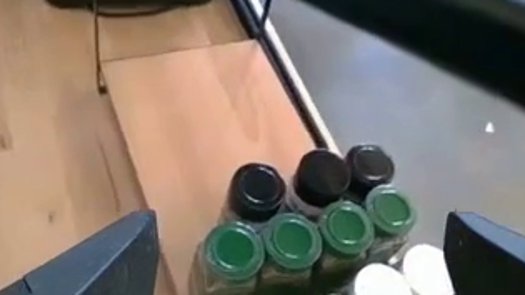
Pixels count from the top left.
Would the dark lid at pixel (370,165) have to shift left in the image to move horizontally toward the jar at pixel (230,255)? Answer: yes
Someone meant to say 'the left one' of the jar and the black lid at pixel (322,177), as the camera sees them, but said 'the right one' by mistake. Which did they intend, the jar or the black lid at pixel (322,177)? Answer: the jar
